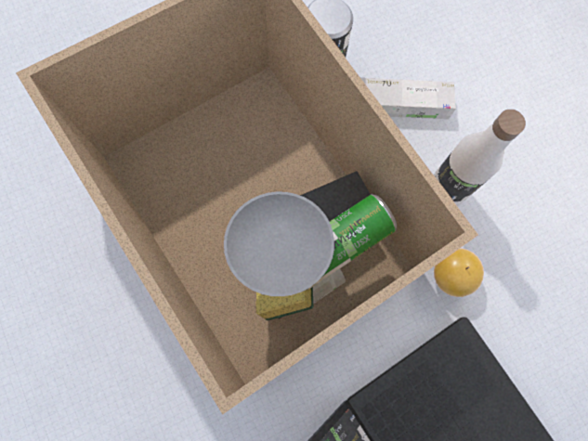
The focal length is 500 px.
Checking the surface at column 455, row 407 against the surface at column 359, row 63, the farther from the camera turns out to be the surface at column 359, row 63.
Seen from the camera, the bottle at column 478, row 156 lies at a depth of 577 millimetres.
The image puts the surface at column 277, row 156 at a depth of 750 millimetres.
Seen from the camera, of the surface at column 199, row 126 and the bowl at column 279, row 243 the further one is the surface at column 199, row 126.
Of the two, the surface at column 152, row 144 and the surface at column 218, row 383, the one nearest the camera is the surface at column 218, row 383.
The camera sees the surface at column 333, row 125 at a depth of 676 millimetres.
